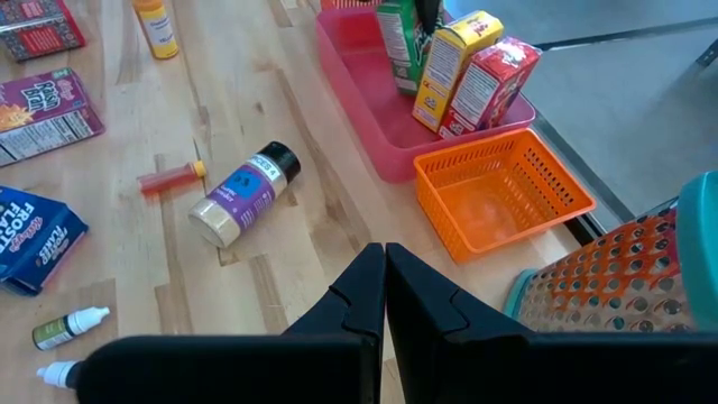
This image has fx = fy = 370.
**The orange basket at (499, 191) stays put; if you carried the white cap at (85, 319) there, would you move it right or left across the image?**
right

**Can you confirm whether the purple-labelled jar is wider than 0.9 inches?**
yep

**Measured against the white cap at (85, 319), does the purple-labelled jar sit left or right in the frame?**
right

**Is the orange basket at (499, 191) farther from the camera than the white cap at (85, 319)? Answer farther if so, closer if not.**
farther

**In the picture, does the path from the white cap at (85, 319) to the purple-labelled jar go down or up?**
up

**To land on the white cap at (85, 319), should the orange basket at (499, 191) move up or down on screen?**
down

